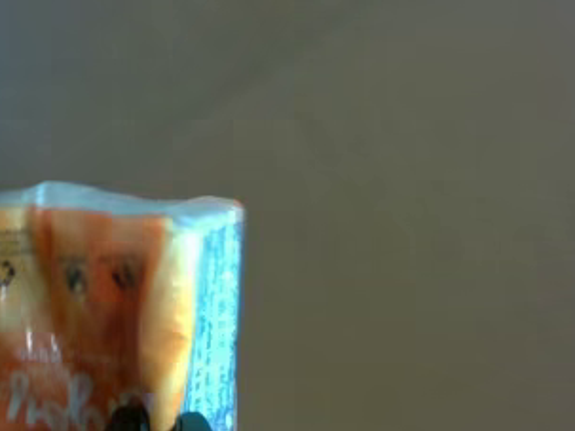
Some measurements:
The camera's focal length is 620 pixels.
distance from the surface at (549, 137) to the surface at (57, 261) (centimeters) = 25
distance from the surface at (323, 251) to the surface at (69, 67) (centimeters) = 16
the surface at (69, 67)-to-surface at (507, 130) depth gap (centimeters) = 5
